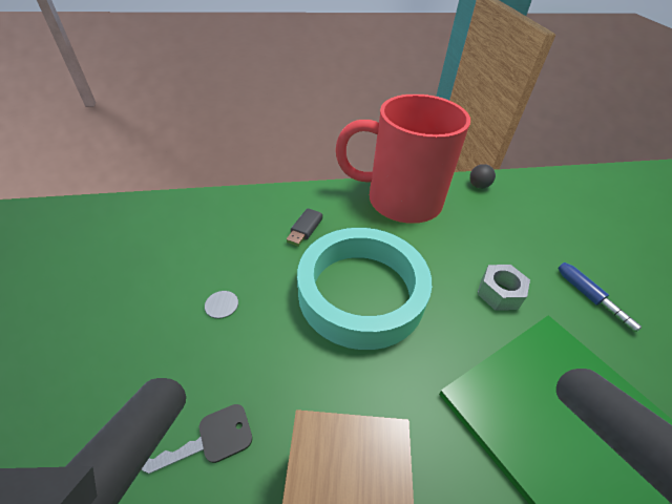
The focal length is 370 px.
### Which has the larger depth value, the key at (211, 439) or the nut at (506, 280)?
nut

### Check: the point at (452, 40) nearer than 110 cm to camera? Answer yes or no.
no

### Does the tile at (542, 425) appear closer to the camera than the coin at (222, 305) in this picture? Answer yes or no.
yes

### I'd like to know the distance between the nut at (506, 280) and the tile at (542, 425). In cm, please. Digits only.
11.3

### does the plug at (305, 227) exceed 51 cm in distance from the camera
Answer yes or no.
no

